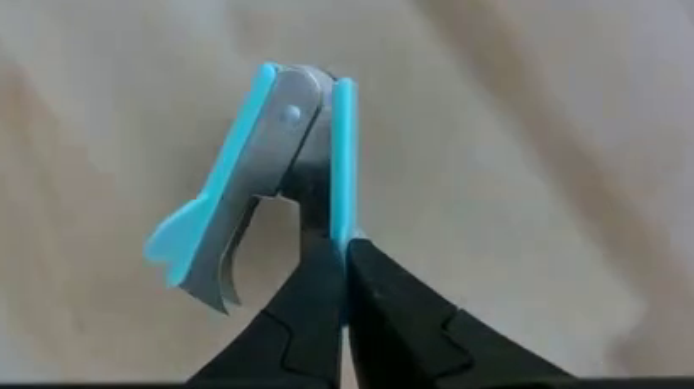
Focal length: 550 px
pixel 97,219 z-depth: 142 millimetres
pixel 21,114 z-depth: 139 millimetres
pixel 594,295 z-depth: 135 millimetres
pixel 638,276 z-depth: 133 millimetres
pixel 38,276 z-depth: 147 millimetres
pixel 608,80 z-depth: 125 millimetres
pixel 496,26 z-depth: 124 millimetres
